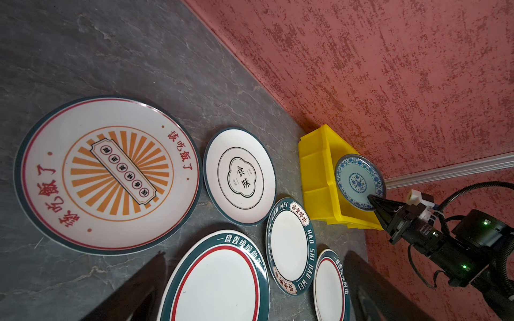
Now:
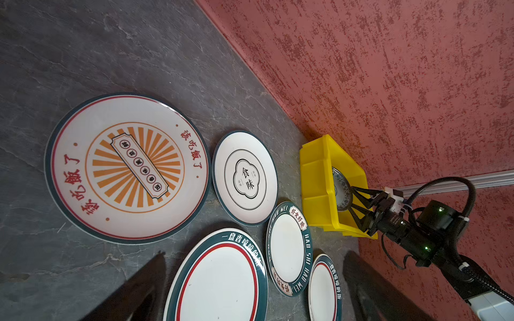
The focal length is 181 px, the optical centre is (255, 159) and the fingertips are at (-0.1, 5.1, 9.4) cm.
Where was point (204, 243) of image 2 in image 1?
[198, 247]
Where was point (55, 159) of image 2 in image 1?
[26, 170]
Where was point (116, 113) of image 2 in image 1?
[95, 118]
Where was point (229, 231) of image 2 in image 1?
[225, 233]
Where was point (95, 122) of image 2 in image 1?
[71, 128]
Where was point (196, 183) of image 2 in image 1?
[186, 185]
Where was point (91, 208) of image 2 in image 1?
[71, 220]
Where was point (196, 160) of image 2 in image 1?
[186, 161]
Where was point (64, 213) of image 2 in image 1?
[39, 228]
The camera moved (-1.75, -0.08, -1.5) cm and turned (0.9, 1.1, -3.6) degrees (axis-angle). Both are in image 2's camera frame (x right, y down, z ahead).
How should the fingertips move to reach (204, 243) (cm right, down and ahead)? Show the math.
Same point in image 1: (198, 247)
Lens distortion: small
With the camera's turn undone = (198, 247) rotated by (-0.9, -1.1, 3.6) degrees = (188, 247)
Disparity in x = 188 − 204 = -16 px
Pixels from centre = 188 − 255 = -67 px
Depth = (focal length × move right − pixels from centre × move ahead) / disparity = (181 × (-1.75) − (-67) × (-1.5)) / (-16) = (-316.75 − 100.5) / (-16) = -417.25 / (-16) = 26.1 cm
Right of the camera ≈ -7.3 cm
Down from the camera ≈ 11.3 cm
Offset = (right, down, depth) − fingertips = (-7.3, 11.3, 26.1) − (-0.1, 5.1, 9.4) = (-7.2, 6.2, 16.7) cm
Between the fingers? no
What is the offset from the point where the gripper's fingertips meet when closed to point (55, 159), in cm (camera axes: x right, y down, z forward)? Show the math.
Same point in image 1: (26, 170)
Lens distortion: small
With the camera's turn undone = (26, 170) rotated by (-0.9, -1.1, 3.6) degrees = (16, 158)
Disparity in x = 16 − 55 = -39 px
Pixels from centre = 16 − 255 = -239 px
Depth = (focal length × move right − pixels from centre × move ahead) / disparity = (181 × (-1.75) − (-239) × (-1.5)) / (-39) = (-316.75 − 358.5) / (-39) = -675.25 / (-39) = 17.3 cm
Right of the camera = (x − centre x) × depth / focal length = (55 − 255) × 17.3 / 181 = -19.1 cm
Down from the camera = (y − centre y) × depth / focal length = (159 − 159) × 17.3 / 181 = 0.0 cm
Offset = (right, down, depth) − fingertips = (-19.1, 0.0, 17.3) − (-0.1, 5.1, 9.4) = (-19.0, -5.1, 7.9) cm
Between the fingers? no
